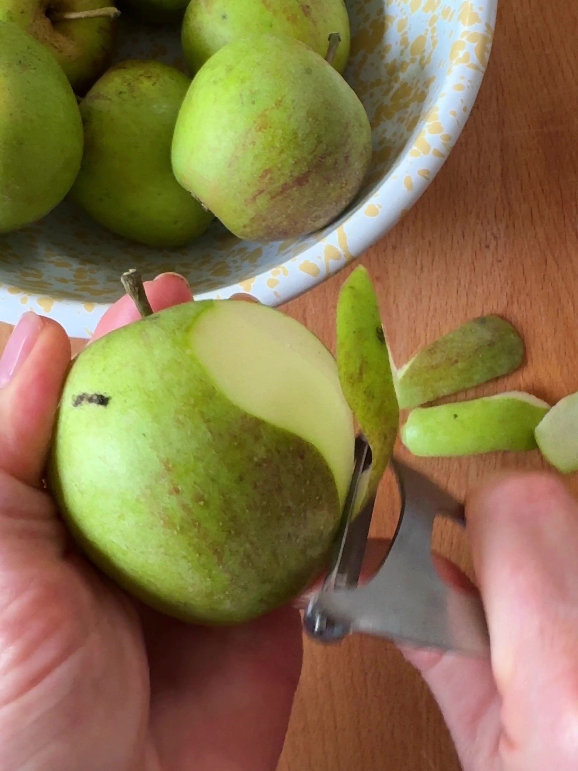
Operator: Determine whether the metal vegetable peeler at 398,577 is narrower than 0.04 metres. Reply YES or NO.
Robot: NO
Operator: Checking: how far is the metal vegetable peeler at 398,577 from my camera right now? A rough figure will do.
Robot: Approximately 0.26 metres.
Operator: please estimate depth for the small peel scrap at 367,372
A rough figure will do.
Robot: It's roughly 0.24 metres from the lens.
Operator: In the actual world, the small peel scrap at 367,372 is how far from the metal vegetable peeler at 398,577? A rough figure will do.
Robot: Straight line: 0.06 metres.
